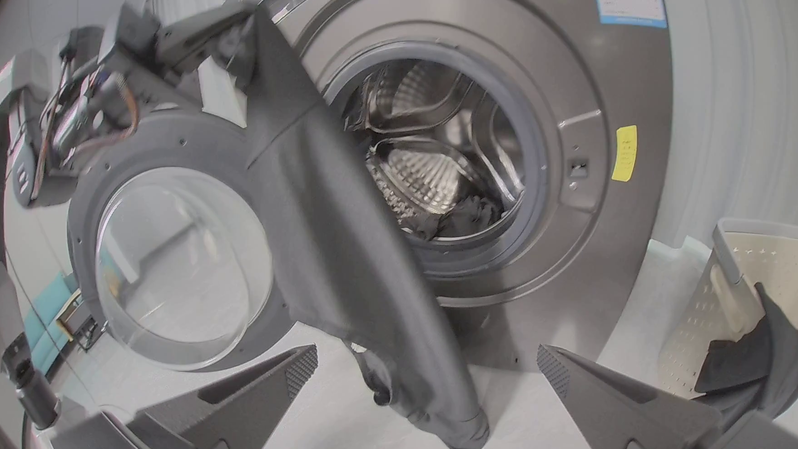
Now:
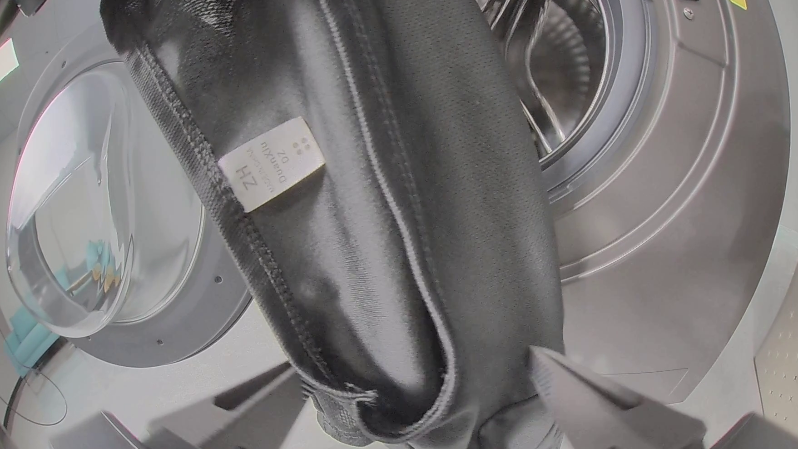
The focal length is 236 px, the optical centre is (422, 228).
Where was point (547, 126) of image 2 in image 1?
[504, 172]
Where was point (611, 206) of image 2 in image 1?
[510, 274]
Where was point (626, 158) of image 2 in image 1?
[518, 255]
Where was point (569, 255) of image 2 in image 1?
[490, 292]
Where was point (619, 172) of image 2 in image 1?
[514, 260]
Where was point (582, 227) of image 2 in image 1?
[495, 281]
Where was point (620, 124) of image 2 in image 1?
[515, 240]
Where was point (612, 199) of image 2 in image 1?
[511, 271]
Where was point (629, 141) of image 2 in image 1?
[520, 248]
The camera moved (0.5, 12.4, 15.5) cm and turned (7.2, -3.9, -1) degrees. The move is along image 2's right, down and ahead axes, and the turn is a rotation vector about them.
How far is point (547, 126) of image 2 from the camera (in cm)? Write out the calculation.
In image 1: (504, 172)
Lens distortion: too large to triangulate
Estimated depth ≈ 38.1 cm
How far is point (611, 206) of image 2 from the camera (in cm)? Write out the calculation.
In image 1: (510, 274)
Lens distortion: too large to triangulate
Estimated depth ≈ 14.7 cm
